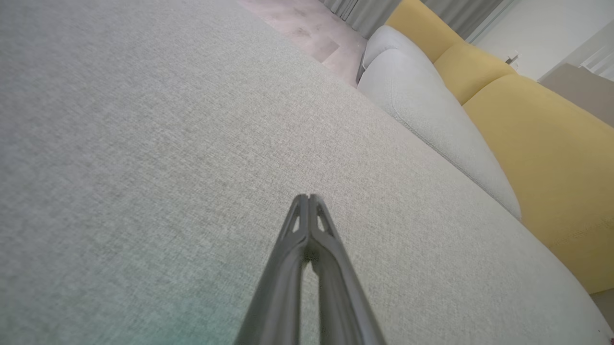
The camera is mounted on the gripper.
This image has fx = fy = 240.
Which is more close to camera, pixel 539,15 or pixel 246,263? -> Pixel 246,263.
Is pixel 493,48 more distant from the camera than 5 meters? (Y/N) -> N.
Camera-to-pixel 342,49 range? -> 2.07 meters.
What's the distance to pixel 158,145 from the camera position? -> 0.13 meters.
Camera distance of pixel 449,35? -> 2.21 meters.
